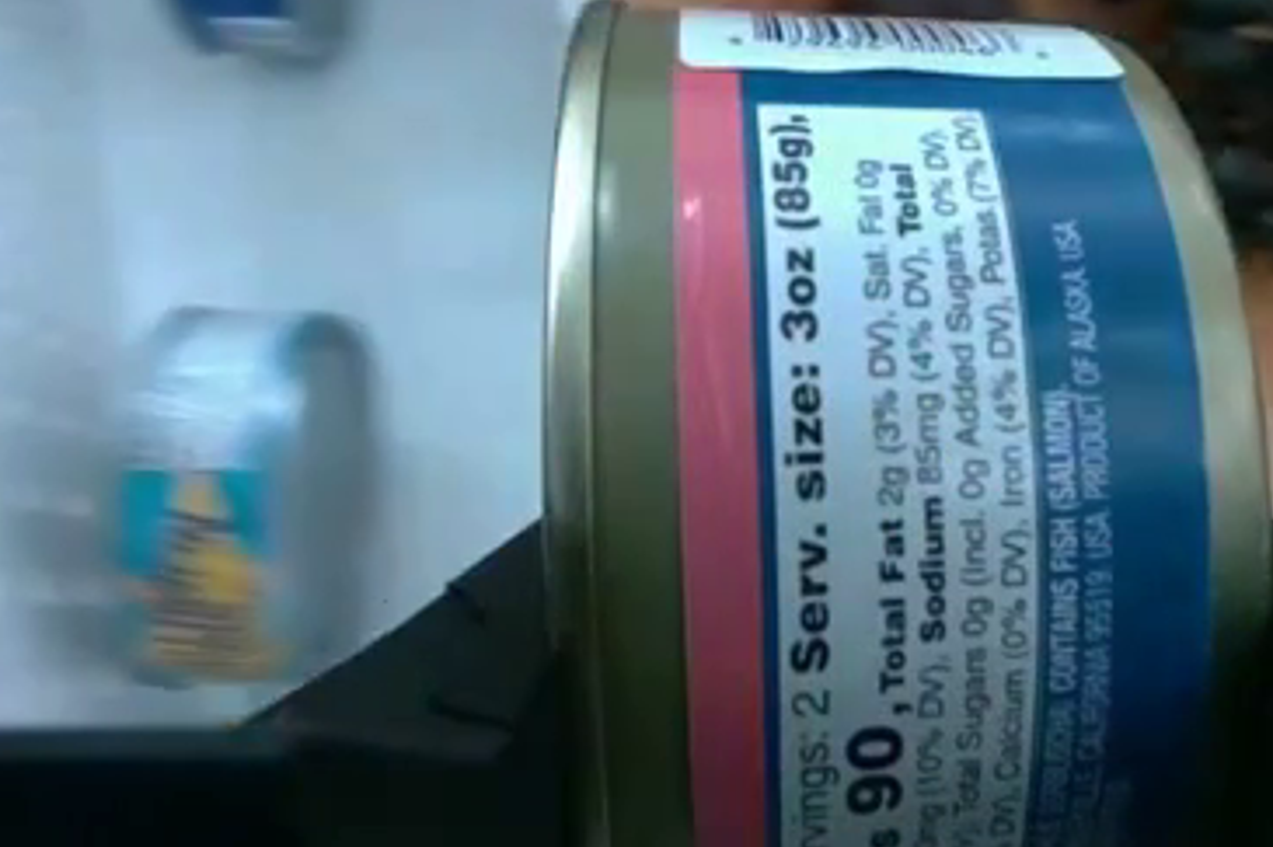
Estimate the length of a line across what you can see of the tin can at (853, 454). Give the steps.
Actual size ≈ 4.4 cm
Edge pixels: (549, 454), (1260, 454)
Size in the image = 1260 - 549 = 711 px
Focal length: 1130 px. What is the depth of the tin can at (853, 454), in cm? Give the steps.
Distance = focal length * actual size / size in the image = 1130 * 4.4 / 711 = 7.0 cm
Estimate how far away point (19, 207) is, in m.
0.26
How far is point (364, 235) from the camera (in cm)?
32.3
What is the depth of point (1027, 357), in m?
0.07
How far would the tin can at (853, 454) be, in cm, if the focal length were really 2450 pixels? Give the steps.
Distance = focal length * actual size / size in the image = 2450 * 4.4 / 711 = 15.2 cm
